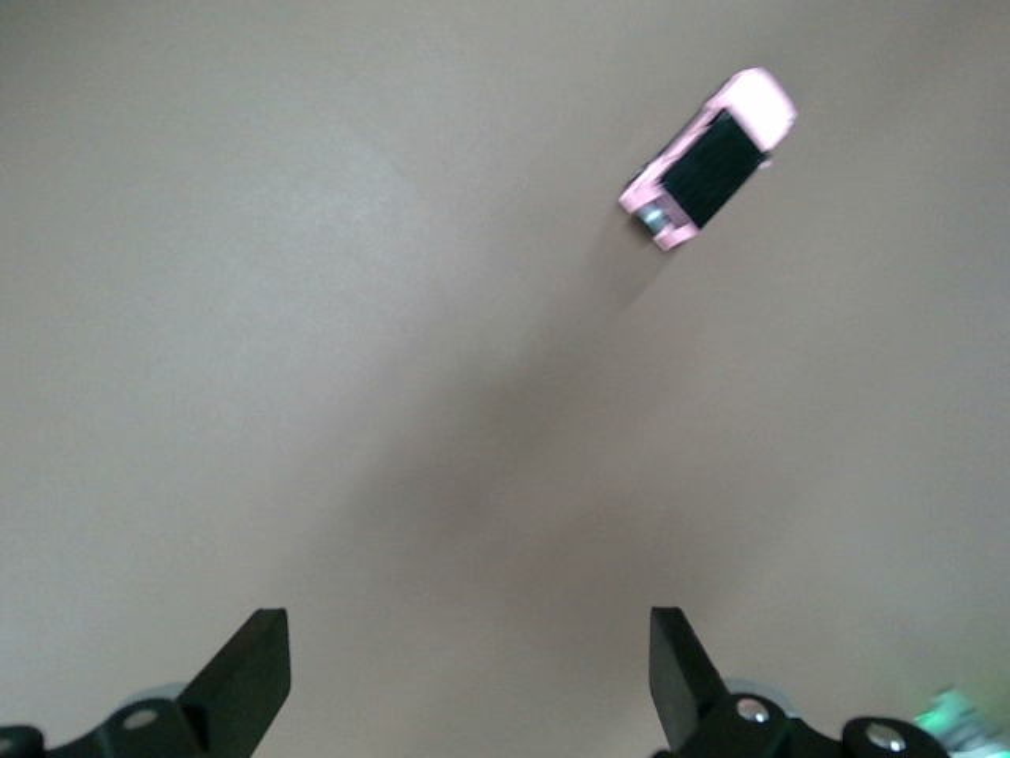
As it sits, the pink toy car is 3.9 cm tall.
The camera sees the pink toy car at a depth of 38.1 cm.
